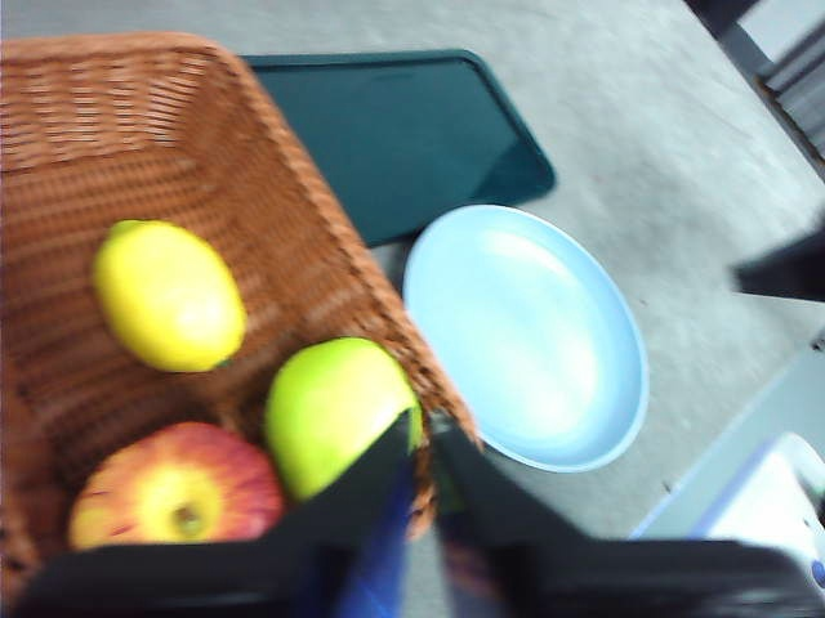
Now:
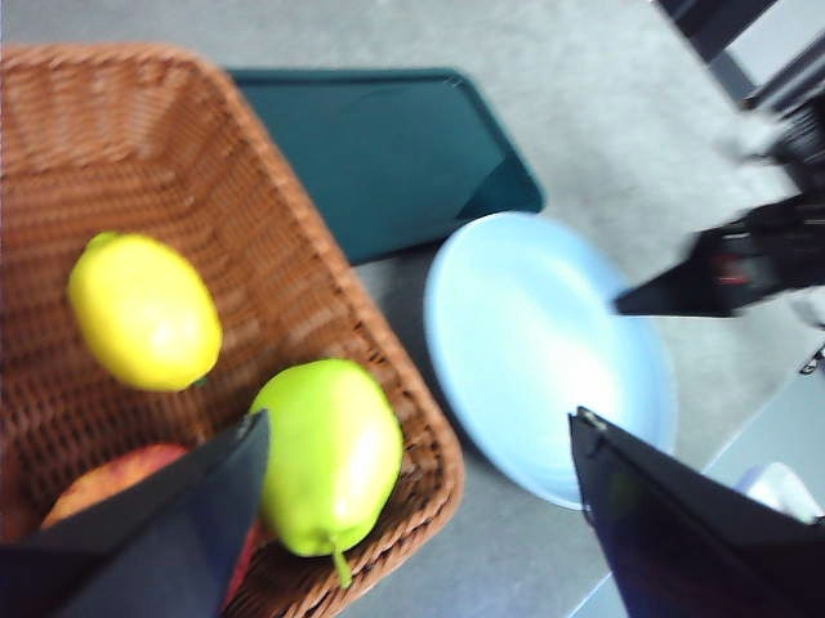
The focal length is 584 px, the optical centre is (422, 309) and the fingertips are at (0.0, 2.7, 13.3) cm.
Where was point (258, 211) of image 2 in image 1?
[276, 195]
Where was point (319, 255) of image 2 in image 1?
[335, 236]
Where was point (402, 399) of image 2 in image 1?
[420, 376]
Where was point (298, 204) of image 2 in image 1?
[315, 186]
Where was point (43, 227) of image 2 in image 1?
[65, 216]
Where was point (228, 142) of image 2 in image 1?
[246, 128]
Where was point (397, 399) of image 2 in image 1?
[415, 376]
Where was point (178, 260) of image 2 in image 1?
[202, 246]
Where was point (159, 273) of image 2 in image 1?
[183, 257]
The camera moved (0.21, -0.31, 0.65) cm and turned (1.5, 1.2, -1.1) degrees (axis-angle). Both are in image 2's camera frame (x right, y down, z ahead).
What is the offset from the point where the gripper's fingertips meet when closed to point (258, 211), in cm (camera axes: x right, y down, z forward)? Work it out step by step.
In image 1: (276, 195)
Lens distortion: small
Without the rotation = (276, 195) rotated by (-1.5, -1.2, 1.1) degrees = (266, 207)
Disparity in x = 266 - 258 = 8 px, too small to triangulate
Depth ≈ 32.3 cm
Right of the camera = (x - centre x) × depth / focal length = (258 - 422) × 32.3 / 584 = -9.1 cm
Down from the camera = (y - centre y) × depth / focal length = (211 - 309) × 32.3 / 584 = -5.4 cm
From the fingertips = (right, down, depth) - fingertips = (-9.1, -5.4, 32.3) - (0.0, 2.7, 13.3) = (-9.1, -8.1, 19.0) cm
Between the fingers? no
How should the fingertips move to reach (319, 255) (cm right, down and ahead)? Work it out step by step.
In image 1: (335, 236)
Lens distortion: small
Without the rotation = (335, 236) rotated by (-1.5, -1.2, 1.1) degrees = (324, 249)
Disparity in y = 249 - 255 = -6 px, too small to triangulate
Depth ≈ 30.9 cm
Right of the camera = (x - centre x) × depth / focal length = (319 - 422) × 30.9 / 584 = -5.4 cm
Down from the camera = (y - centre y) × depth / focal length = (255 - 309) × 30.9 / 584 = -2.9 cm
From the fingertips = (right, down, depth) - fingertips = (-5.4, -2.9, 30.9) - (0.0, 2.7, 13.3) = (-5.4, -5.6, 17.6) cm
Between the fingers? no
